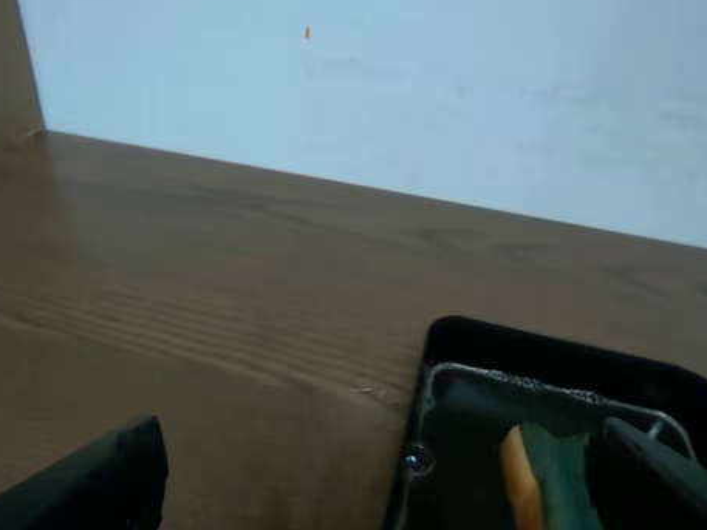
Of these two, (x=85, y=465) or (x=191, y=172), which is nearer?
(x=85, y=465)

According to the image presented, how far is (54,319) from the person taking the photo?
0.362m

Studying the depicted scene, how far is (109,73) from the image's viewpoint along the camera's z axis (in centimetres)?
61.9

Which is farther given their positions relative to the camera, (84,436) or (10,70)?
(10,70)

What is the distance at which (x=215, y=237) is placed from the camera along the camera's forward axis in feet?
1.574

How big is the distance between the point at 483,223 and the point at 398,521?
38.2cm

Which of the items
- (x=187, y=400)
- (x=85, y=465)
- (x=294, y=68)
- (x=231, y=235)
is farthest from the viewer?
(x=294, y=68)

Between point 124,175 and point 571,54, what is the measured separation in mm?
499

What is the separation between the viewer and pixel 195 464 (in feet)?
0.892

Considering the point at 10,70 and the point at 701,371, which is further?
the point at 10,70

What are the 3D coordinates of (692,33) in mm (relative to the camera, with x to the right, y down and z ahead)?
(328, -225, 466)

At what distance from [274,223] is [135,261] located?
0.457ft

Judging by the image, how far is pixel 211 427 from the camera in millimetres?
294

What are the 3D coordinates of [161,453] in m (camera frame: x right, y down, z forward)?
(-0.037, 0.036, 0.097)

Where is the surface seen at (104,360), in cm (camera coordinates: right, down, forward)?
(-16.1, 6.2, 33.2)

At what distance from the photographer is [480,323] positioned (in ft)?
1.082

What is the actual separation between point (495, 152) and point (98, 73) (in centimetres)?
48.6

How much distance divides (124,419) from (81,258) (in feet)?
0.626

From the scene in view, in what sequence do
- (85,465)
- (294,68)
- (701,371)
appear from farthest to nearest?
1. (294,68)
2. (701,371)
3. (85,465)

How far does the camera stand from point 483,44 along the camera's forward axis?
20.06 inches

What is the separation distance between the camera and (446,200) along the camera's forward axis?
604mm

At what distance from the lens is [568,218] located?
58.4cm

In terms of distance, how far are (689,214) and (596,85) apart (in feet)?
0.619
